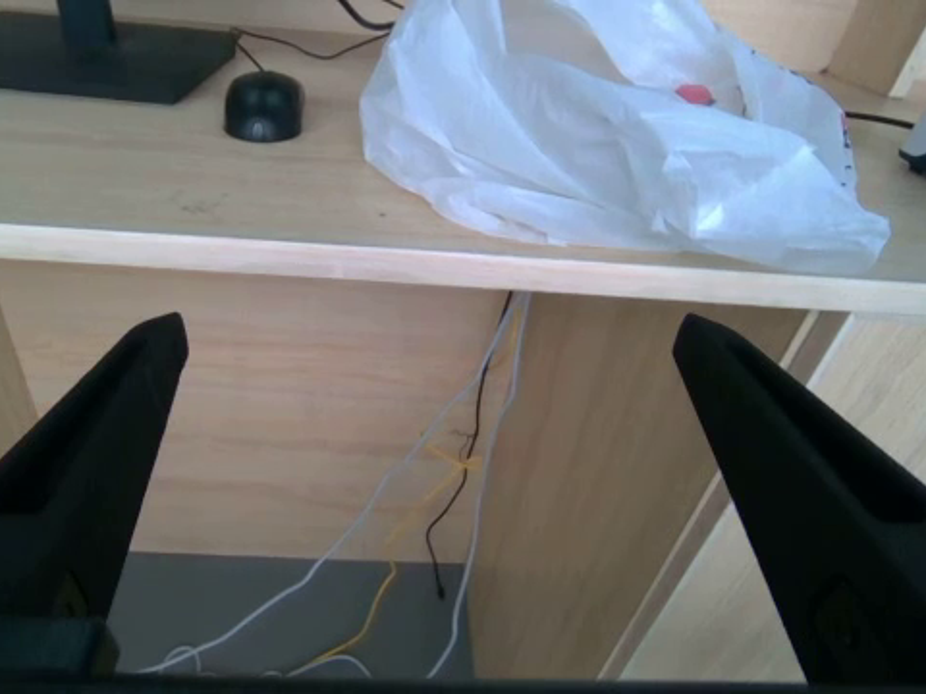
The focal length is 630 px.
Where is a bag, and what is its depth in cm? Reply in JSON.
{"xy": [585, 122], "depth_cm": 26.4}
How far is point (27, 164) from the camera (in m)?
0.355
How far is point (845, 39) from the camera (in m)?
0.670
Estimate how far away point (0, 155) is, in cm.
36.4
